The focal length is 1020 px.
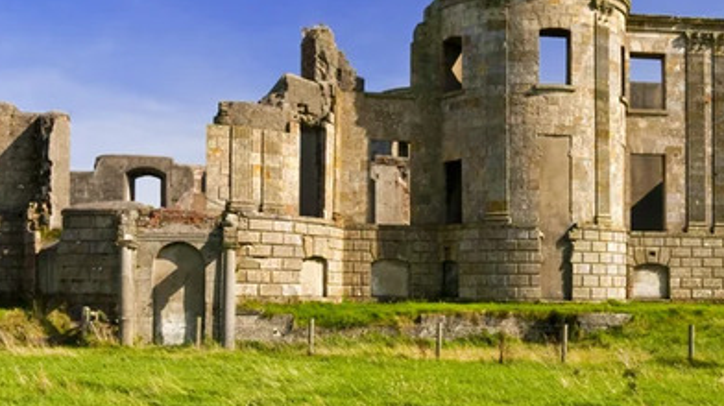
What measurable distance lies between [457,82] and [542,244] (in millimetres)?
5742

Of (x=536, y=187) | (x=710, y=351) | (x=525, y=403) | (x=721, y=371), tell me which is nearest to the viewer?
(x=525, y=403)

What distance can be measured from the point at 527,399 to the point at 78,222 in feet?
44.6

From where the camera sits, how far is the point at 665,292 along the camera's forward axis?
1204 inches

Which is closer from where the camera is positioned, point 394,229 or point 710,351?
point 710,351

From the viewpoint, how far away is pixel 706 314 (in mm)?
25026

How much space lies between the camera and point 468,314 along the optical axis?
79.6 ft

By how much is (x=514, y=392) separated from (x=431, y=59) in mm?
16974

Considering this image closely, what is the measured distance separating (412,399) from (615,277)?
16158 mm

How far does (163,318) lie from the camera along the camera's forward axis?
23.4m

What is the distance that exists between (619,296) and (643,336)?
5.22m

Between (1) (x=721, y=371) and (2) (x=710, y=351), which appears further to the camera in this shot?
(2) (x=710, y=351)

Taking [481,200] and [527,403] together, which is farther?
[481,200]

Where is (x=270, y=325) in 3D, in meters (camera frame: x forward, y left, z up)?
(23.42, 2.08, -2.79)

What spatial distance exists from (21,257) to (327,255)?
26.3 ft

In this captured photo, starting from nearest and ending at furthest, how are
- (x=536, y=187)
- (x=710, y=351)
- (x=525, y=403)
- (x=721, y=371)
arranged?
1. (x=525, y=403)
2. (x=721, y=371)
3. (x=710, y=351)
4. (x=536, y=187)

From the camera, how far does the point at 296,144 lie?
91.9ft

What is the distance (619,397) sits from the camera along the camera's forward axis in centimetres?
1429

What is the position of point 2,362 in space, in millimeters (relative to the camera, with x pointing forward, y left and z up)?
(17364, 6067, -2695)

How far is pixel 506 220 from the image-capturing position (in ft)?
91.2

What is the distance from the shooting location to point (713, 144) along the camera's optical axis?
103 ft

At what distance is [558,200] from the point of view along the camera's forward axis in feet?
91.4

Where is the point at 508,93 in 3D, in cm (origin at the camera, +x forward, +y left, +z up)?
(2802, -403, 302)
